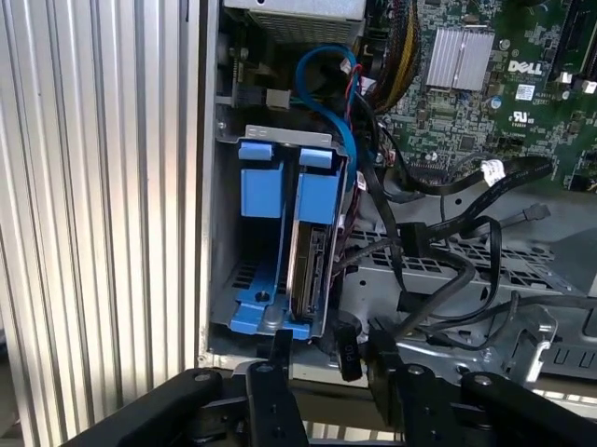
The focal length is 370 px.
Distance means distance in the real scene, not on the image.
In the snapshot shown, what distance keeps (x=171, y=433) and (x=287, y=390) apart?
30mm

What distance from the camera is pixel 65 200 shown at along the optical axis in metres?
0.378

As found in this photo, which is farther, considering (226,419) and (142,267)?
(142,267)

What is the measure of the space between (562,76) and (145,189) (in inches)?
14.62

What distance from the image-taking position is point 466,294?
0.268 meters

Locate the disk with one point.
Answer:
[311, 270]

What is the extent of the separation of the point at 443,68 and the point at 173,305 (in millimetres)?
350

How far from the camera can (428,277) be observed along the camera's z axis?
267mm

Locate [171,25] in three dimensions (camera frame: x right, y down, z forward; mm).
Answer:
(-112, -177, 319)

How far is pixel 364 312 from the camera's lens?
279 mm

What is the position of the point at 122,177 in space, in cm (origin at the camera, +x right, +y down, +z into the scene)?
(-17.5, -5.0, 36.4)

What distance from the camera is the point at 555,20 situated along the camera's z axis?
0.276 metres

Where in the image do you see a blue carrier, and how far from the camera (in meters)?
[316,185], 0.193 meters

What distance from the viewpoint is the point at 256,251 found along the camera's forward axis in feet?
1.084

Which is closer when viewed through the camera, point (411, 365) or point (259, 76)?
point (411, 365)

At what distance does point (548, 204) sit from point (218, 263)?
0.295 meters

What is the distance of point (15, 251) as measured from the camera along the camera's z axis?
40.3 centimetres

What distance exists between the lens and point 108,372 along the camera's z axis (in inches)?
17.46

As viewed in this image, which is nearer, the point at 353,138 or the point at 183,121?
the point at 353,138
